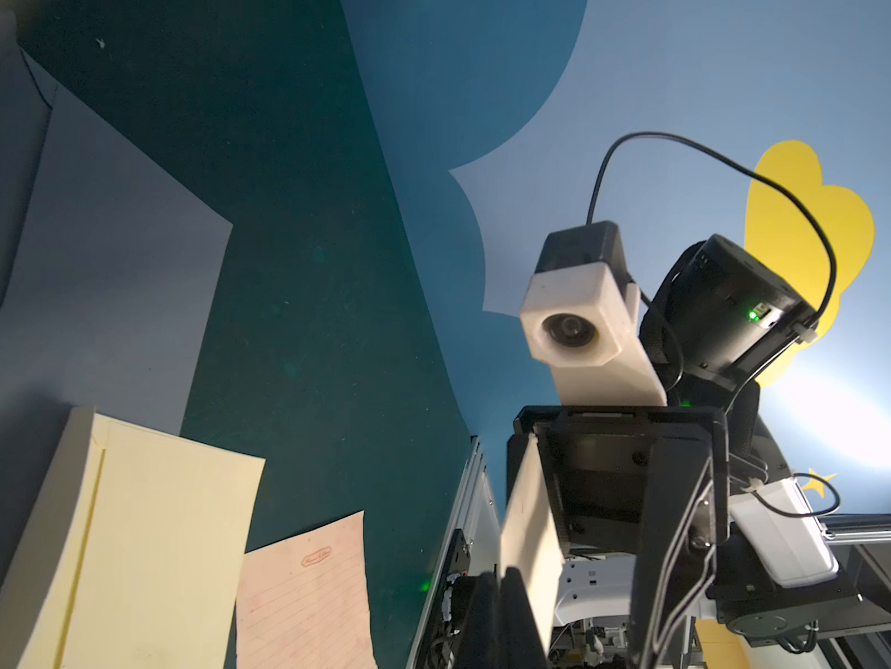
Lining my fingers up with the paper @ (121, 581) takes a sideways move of 0.180 m left.
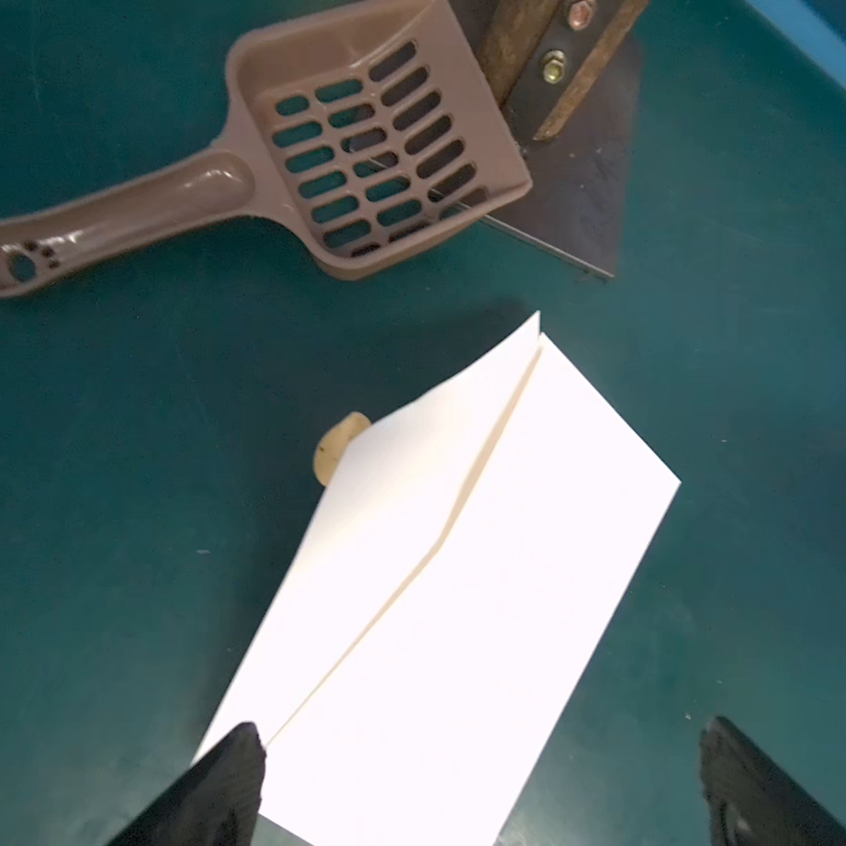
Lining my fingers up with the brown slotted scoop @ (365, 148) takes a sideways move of 0.052 m left.
